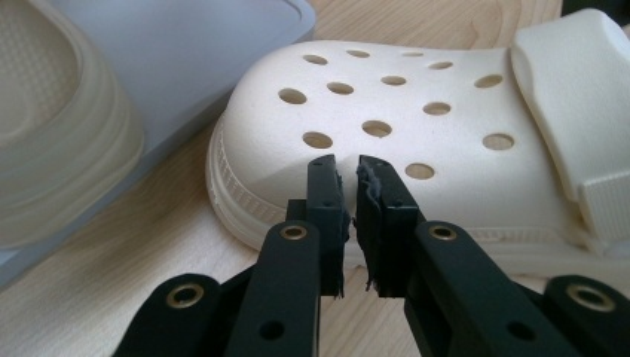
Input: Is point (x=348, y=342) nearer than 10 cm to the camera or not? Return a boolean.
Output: false
